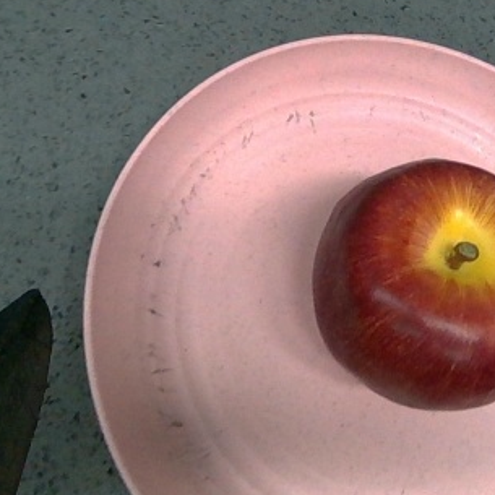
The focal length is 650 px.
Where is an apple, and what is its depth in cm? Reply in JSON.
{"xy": [437, 258], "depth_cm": 18.9}
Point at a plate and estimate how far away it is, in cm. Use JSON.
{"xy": [266, 466], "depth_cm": 22.5}
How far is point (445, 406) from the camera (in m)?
0.19
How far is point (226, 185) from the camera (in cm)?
25.8
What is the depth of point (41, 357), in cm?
9.6
